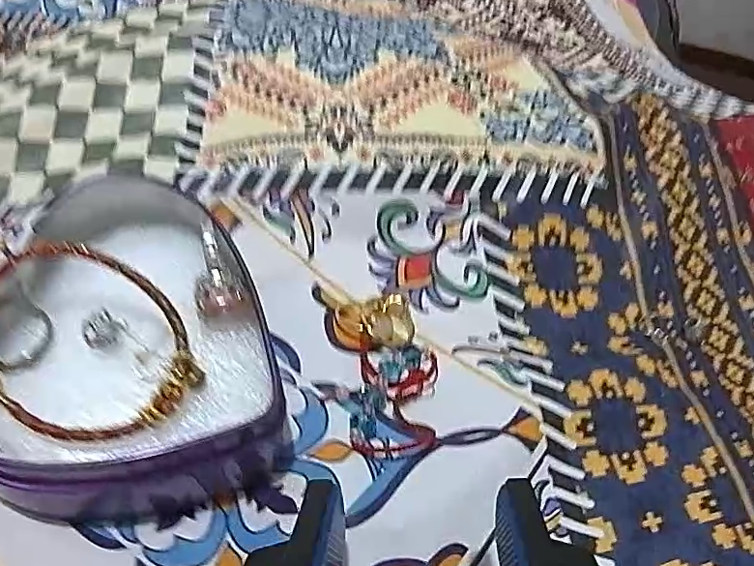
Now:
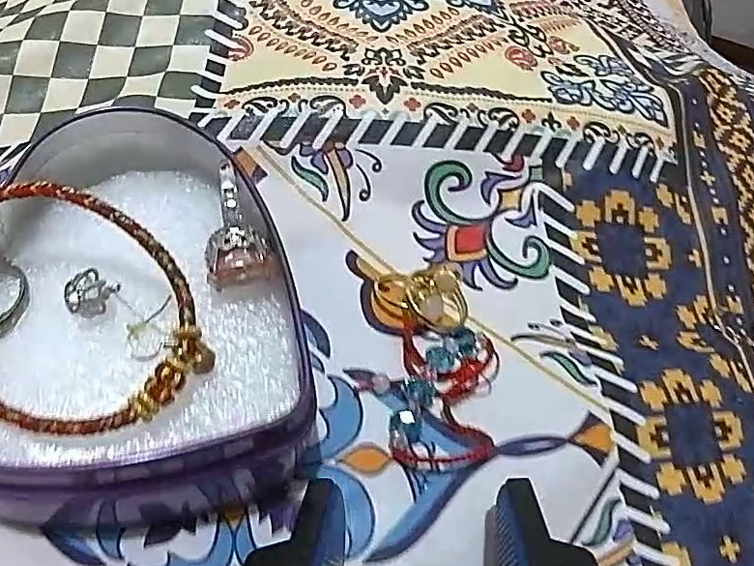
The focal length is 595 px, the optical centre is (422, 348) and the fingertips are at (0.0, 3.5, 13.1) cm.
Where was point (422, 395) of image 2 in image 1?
[376, 400]
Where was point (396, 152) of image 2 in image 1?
[352, 196]
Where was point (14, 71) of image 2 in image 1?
[19, 137]
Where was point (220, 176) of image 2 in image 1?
[202, 229]
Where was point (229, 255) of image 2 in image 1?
[213, 295]
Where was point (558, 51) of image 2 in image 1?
[498, 91]
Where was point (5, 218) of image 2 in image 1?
[29, 272]
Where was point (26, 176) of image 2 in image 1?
[45, 237]
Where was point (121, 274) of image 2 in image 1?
[127, 313]
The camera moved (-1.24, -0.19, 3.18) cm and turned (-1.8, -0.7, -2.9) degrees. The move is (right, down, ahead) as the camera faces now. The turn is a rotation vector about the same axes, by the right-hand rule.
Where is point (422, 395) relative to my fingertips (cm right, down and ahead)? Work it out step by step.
Match in image 1: (376, 400)
Lens distortion: small
Corrected for the turn = (376, 400) rotated by (1.8, 0.7, 2.9) degrees = (381, 379)
Disparity in x = 381 - 422 = -41 px
Pixels from centre = 381 - 422 = -41 px
Depth = (focal length * move right - pixels from centre * move ahead) / disparity = (595 * (-1.24) - (-41) * 3.18) / (-41) = (-737.8 - (-130.38)) / (-41) = -607.42 / (-41) = 14.8 cm
Right of the camera = (x - centre x) * depth / focal length = (422 - 422) * 14.8 / 595 = 0.0 cm
Down from the camera = (y - centre y) * depth / focal length = (395 - 348) * 14.8 / 595 = 1.2 cm
Offset = (right, down, depth) - fingertips = (0.0, 1.2, 14.8) - (0.0, 3.5, 13.1) = (0.0, -2.3, 1.7) cm
Between the fingers? no
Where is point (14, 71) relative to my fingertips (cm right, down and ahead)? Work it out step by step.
Match in image 1: (19, 137)
Lens distortion: too large to triangulate
Depth ~ 15.6 cm
Right of the camera ~ -14.4 cm
Down from the camera ~ -9.8 cm
Offset = (right, down, depth) - fingertips = (-14.4, -9.8, 15.6) - (0.0, 3.5, 13.1) = (-14.4, -13.3, 2.5) cm
Between the fingers? no
